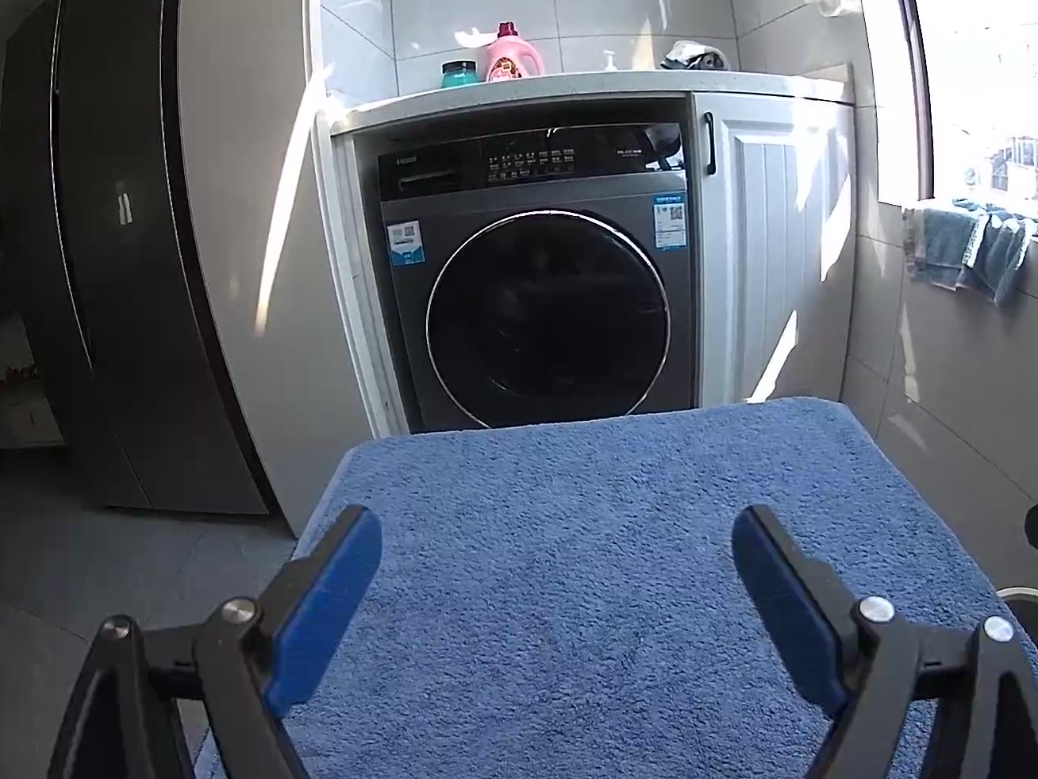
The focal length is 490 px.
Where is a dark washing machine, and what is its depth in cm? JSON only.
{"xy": [540, 255], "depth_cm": 87.8}
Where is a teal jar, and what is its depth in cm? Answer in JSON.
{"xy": [455, 72], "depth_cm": 120.3}
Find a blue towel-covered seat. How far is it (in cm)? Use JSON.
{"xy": [557, 678], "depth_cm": 26.5}
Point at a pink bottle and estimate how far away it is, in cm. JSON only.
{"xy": [513, 58], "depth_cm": 119.8}
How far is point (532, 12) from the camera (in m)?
1.221
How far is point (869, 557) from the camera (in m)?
0.310
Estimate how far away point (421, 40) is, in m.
1.234
